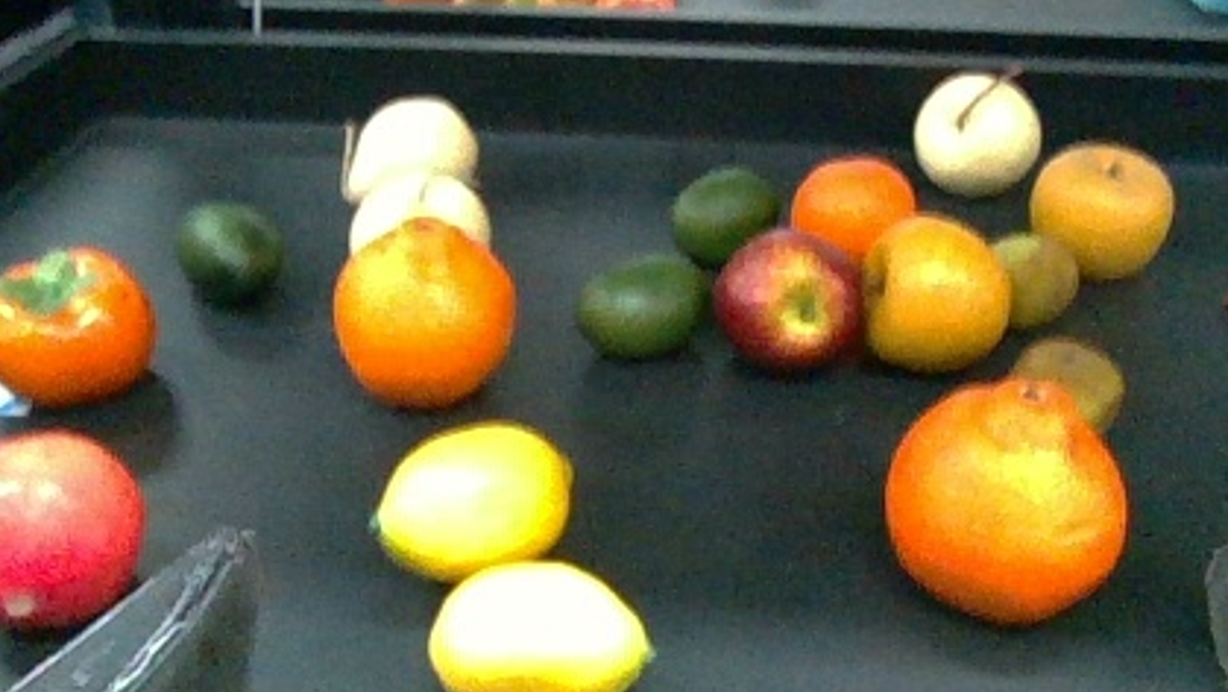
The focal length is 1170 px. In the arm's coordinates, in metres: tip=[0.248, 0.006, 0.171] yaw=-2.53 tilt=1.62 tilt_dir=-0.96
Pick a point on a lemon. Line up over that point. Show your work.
Lemon: at (537, 640)
Where the gripper would land: below the image
Offset right in the image ≈ -0.051 m
Offset up in the image ≈ 0.260 m
Image right, in the arm's axes = (cos(yaw), sin(yaw)) = (cos(-2.53), sin(-2.53)) = (-0.819, -0.574)
Image up, in the arm's axes = (-sin(yaw), cos(yaw)) = (0.574, -0.819)
Move = offset right * image right + offset up * image up = -0.051 * (-0.819, -0.574) + 0.260 * (0.574, -0.819) = (0.191, -0.184) m
Target = tip + move = (0.248, 0.006) + (0.191, -0.184) = (0.439, -0.178) m
Distance to move = sqrt(0.191^2 + (-0.184)^2) = 0.265 m
Lined up already (within 0.02 m)? 0.265 >= 0.02, so no
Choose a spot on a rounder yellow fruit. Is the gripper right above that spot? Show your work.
Rounder yellow fruit: at (470, 499)
Where the gripper would land: below the image
Offset right in the image ≈ -0.086 m
Offset up in the image ≈ 0.339 m
Image right, in the arm's axes = (cos(yaw), sin(yaw)) = (cos(-2.53), sin(-2.53)) = (-0.819, -0.574)
Image up, in the arm's axes = (-sin(yaw), cos(yaw)) = (0.574, -0.819)
Move = offset right * image right + offset up * image up = -0.086 * (-0.819, -0.574) + 0.339 * (0.574, -0.819) = (0.265, -0.228) m
Target = tip + move = (0.248, 0.006) + (0.265, -0.228) = (0.513, -0.222) m
Distance to move = sqrt(0.265^2 + (-0.228)^2) = 0.350 m
Lined up (within 0.02 m)? 0.350 >= 0.02, so no
